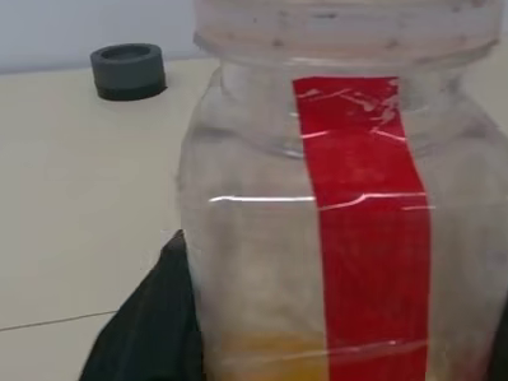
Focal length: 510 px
Q1. I'm about to grab the cap at x=127, y=70. How wide is it?
A1. approximately 2.3 in

Q2. How distant is the bottle at x=357, y=201 from the cap at x=127, y=70?
A2. approximately 16.0 in

Q3. Which one is deeper in the image, the bottle or the cap at x=127, y=70?
A3. the cap

